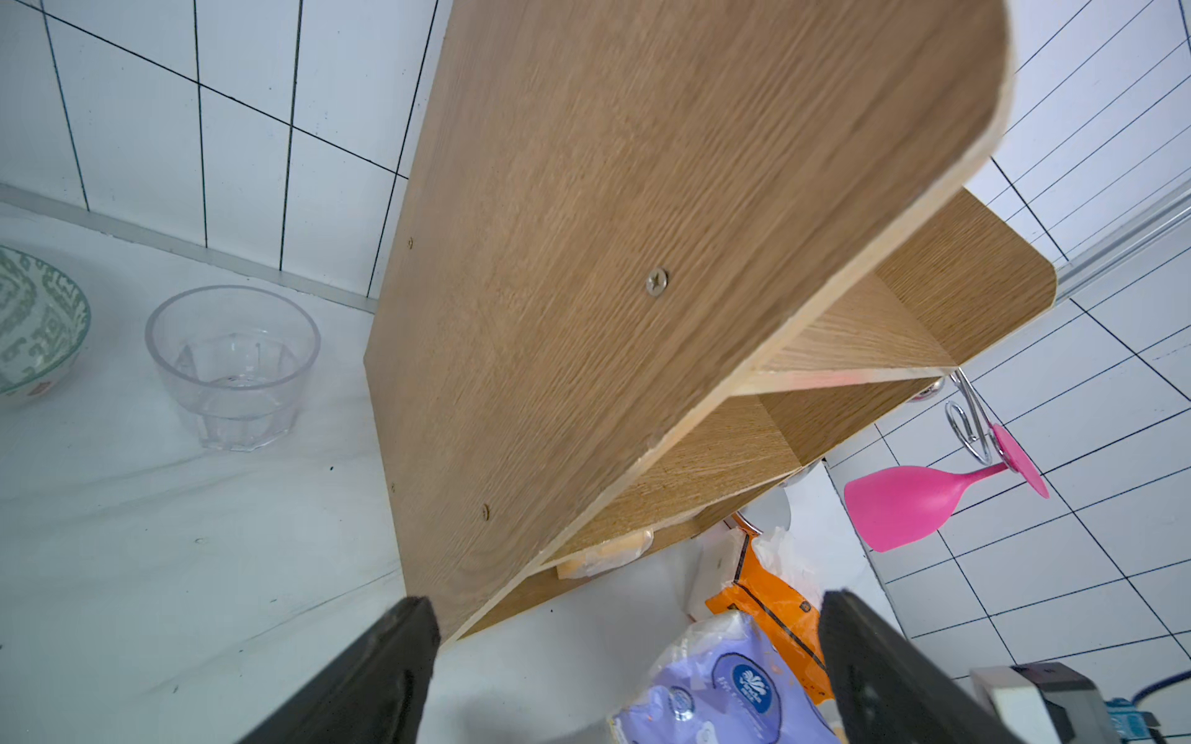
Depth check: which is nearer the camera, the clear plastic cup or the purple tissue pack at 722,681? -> the purple tissue pack
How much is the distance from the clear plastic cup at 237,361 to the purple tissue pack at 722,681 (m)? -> 0.390 m
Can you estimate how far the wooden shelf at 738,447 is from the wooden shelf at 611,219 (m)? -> 0.274 m
